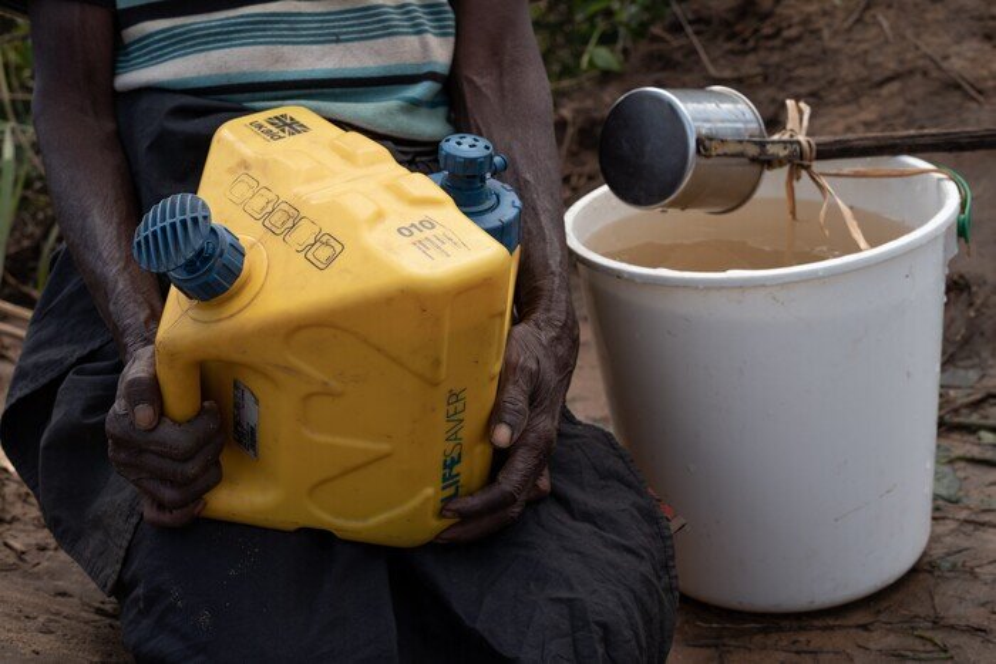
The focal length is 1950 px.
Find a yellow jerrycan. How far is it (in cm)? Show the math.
Pixel: (339, 324)
Opposite edges: (296, 107), (373, 542)
Size in pixels = √((373 − 296)² + (542 − 107)²) = 442 px
Real size ≈ 29.2 cm
Distance = focal length × real size / size in pixels = 1950 × 29.2 / 442 = 128.8 cm
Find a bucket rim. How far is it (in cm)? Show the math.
Pixel: (777, 272)
Opposite edges: (578, 260), (956, 218)
Size in pixels = √((956 − 578)² + (260 − 218)²) = 380 px
Real size ≈ 30.2 cm
Distance = focal length × real size / size in pixels = 1950 × 30.2 / 380 = 155.0 cm
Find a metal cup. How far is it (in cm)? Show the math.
Pixel: (672, 150)
Opposite edges: (599, 147), (764, 137)
Size in pixels = √((764 − 599)² + (147 − 137)²) = 165 px
Real size ≈ 13.3 cm
Distance = focal length × real size / size in pixels = 1950 × 13.3 / 165 = 157.2 cm
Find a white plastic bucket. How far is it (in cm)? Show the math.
Pixel: (784, 400)
Opposite edges: (780, 174), (784, 609)
Size in pixels = √((784 − 780)² + (609 − 174)²) = 435 px
Real size ≈ 36.3 cm
Distance = focal length × real size / size in pixels = 1950 × 36.3 / 435 = 162.7 cm
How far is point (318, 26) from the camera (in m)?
1.531
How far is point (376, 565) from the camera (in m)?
1.393
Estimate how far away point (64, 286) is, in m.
1.608
